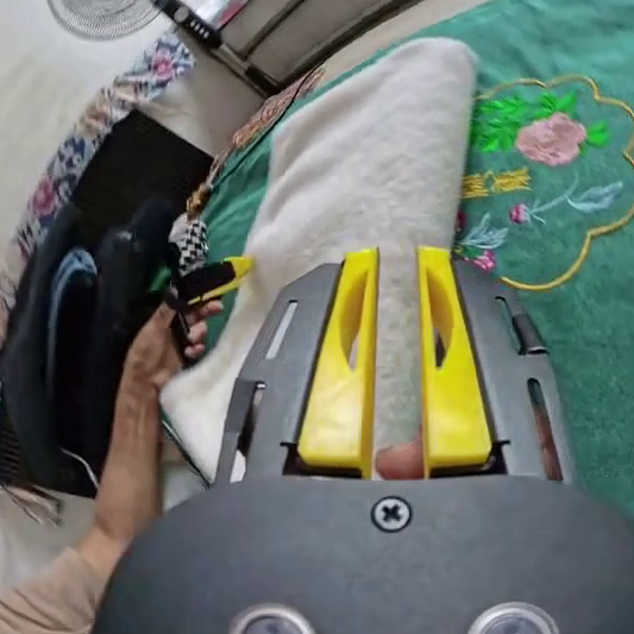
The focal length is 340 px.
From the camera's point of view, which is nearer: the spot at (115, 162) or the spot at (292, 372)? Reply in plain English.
I'd say the spot at (292, 372).
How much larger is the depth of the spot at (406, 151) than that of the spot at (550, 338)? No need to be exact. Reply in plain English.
79 mm, approximately.
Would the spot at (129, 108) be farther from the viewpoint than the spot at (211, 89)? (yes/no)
No.
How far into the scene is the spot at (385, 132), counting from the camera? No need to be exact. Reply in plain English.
Roughly 287 mm from the viewpoint.
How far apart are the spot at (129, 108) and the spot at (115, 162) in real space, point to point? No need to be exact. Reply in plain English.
~201 mm
